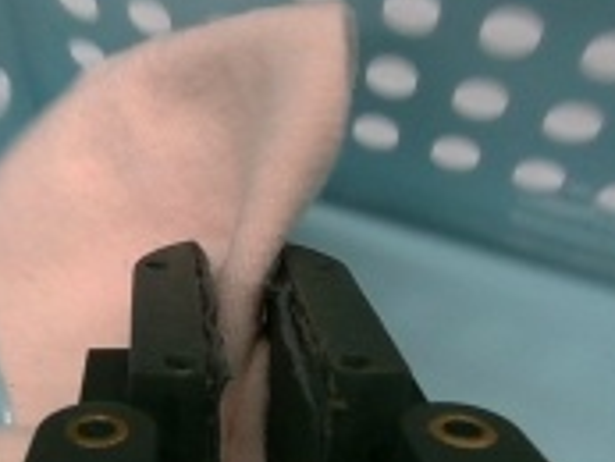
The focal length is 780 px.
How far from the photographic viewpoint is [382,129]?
0.488 ft

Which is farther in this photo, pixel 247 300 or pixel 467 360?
pixel 467 360

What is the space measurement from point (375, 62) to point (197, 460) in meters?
0.08

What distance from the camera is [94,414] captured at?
0.07 metres

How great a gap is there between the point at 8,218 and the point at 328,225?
65mm

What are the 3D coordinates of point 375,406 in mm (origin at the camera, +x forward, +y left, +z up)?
(77, -6, -17)

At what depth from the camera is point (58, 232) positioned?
0.13m

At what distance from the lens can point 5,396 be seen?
13.7 centimetres

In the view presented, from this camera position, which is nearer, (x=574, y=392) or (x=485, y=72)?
(x=485, y=72)

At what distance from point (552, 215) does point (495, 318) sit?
22 millimetres

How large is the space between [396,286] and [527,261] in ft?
0.09

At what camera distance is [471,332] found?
0.511 feet

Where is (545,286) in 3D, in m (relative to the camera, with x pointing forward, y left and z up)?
(0.161, -0.045, -0.011)

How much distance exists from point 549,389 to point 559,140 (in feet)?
0.15

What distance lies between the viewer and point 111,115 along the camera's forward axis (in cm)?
12.8

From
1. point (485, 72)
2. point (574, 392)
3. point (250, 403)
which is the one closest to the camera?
point (250, 403)

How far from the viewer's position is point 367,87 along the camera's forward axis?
5.54 inches

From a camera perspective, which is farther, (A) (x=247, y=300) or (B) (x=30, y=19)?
(B) (x=30, y=19)

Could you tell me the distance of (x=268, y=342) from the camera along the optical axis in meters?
0.10

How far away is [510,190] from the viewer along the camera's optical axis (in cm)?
15.3

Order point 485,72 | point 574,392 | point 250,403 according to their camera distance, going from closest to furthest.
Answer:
point 250,403 < point 485,72 < point 574,392

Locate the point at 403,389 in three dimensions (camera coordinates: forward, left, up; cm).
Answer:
(7.9, -0.9, -1.6)

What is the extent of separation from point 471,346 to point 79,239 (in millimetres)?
77
